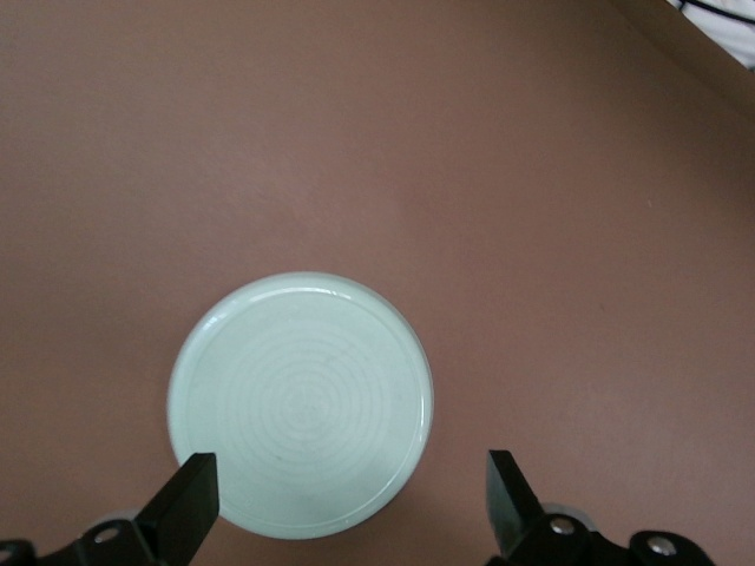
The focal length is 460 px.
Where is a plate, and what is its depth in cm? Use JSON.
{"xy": [302, 382], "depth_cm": 30.1}
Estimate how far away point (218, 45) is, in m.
0.33
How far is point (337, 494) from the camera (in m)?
0.30
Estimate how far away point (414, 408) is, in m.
0.31
